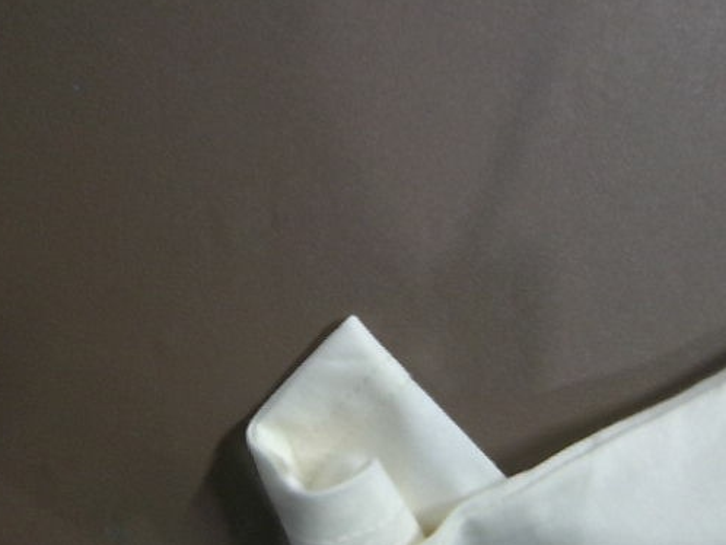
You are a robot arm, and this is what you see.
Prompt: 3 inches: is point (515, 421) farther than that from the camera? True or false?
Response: True

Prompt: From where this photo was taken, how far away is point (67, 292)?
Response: 5.9 inches

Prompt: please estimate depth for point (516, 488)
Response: 6.1 inches

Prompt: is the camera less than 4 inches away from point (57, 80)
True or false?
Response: False

